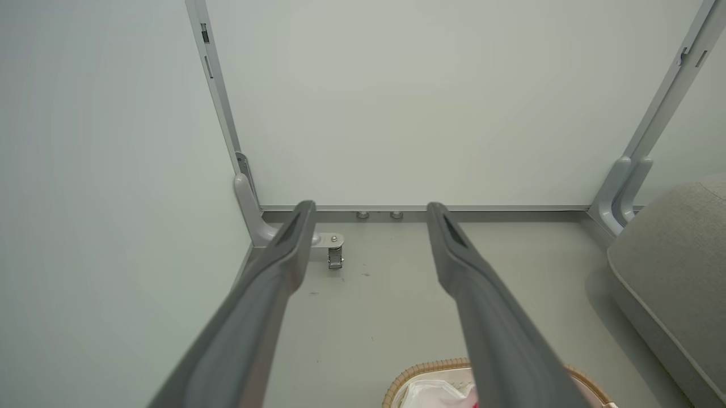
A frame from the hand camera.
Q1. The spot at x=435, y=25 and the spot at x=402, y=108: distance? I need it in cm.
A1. about 16.2 centimeters

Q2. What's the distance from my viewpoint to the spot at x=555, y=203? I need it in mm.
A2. about 761 millimeters

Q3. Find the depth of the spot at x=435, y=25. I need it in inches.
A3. about 19.7 inches

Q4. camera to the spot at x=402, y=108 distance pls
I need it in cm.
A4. about 59.2 centimeters

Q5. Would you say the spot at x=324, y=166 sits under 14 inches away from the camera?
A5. no

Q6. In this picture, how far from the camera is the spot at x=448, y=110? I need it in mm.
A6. about 599 millimeters

